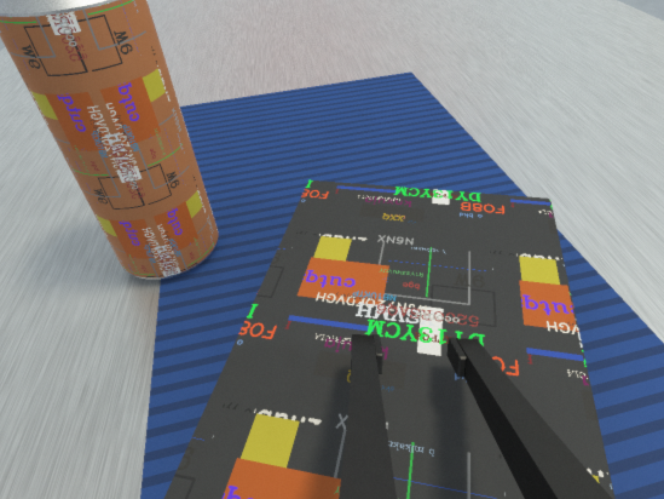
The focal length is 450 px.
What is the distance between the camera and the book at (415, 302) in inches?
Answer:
7.2 inches from the camera.
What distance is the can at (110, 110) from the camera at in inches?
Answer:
Around 6.8 inches.
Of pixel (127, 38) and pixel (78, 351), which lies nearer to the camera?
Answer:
That would be pixel (127, 38).
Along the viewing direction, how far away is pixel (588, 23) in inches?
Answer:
Somewhere near 18.9 inches.
